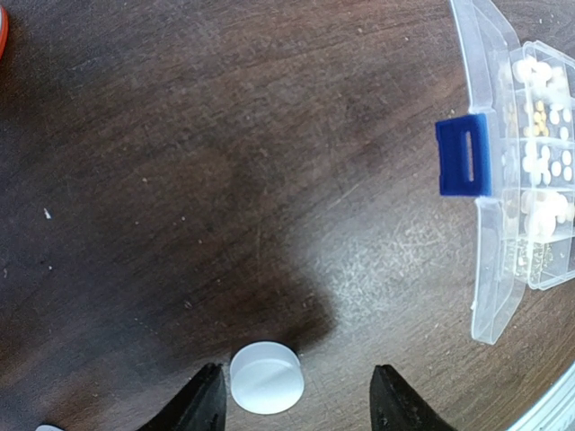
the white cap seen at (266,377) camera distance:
103 millimetres.
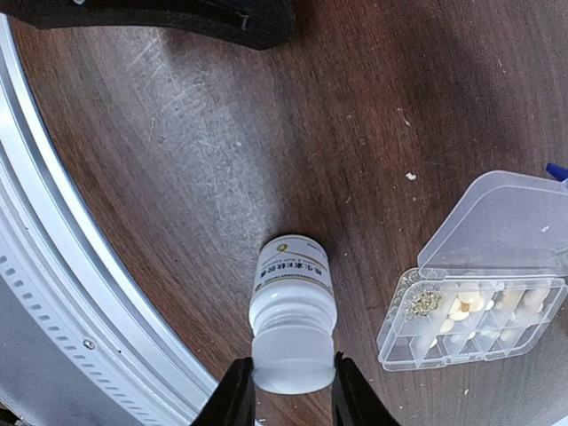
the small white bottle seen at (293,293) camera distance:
100 millimetres.
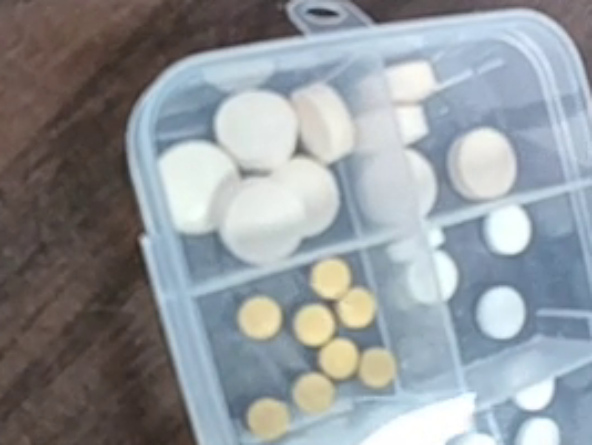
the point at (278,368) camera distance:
98 millimetres.
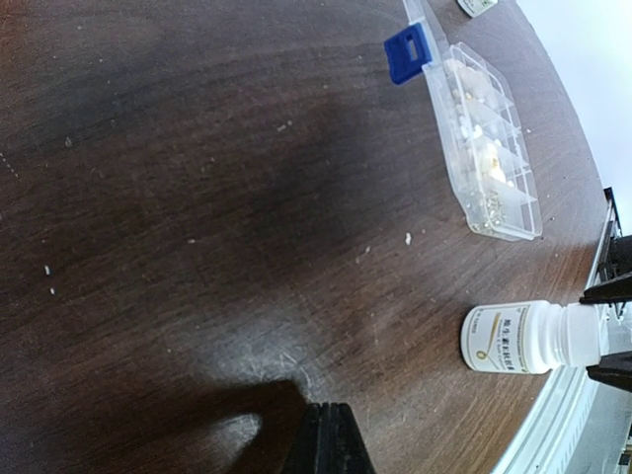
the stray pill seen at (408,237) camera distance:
141 millimetres.
